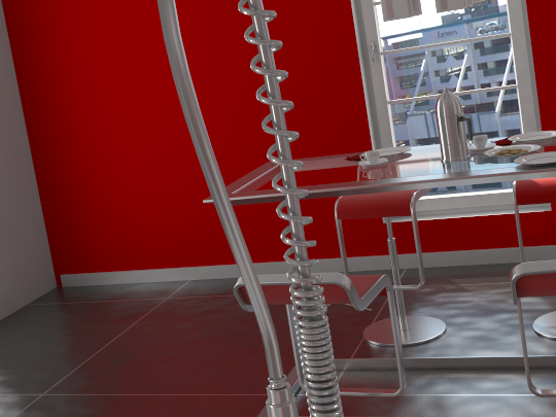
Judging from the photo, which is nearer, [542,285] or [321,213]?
[542,285]

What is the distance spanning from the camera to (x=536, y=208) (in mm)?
5603

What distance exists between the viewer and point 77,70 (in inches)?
246

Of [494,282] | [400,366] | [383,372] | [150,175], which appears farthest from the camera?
[150,175]

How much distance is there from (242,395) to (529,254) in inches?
87.3

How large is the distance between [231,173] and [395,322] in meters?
3.00

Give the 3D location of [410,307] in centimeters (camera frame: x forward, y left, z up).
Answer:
(510, -72, -54)

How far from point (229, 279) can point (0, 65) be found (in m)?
2.19

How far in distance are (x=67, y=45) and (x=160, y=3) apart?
5.82m

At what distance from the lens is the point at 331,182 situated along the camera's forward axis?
355 cm

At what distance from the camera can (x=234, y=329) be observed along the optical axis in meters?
5.16

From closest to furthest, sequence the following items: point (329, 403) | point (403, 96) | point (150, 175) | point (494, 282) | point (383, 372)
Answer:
point (329, 403)
point (383, 372)
point (494, 282)
point (403, 96)
point (150, 175)

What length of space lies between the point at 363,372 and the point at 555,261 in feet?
5.95

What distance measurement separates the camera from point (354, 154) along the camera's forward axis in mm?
4147

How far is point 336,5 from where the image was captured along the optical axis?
18.4 feet

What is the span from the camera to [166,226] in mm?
6322

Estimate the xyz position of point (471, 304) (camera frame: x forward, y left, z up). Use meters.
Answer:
(5.01, -1.03, -0.51)

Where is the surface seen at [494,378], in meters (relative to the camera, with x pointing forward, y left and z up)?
(4.03, -0.92, -0.72)

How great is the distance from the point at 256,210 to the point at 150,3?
5.08 ft

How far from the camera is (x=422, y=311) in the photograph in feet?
16.4

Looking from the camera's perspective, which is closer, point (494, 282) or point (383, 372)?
point (383, 372)

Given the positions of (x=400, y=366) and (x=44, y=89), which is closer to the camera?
(x=400, y=366)

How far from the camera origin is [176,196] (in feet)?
20.5
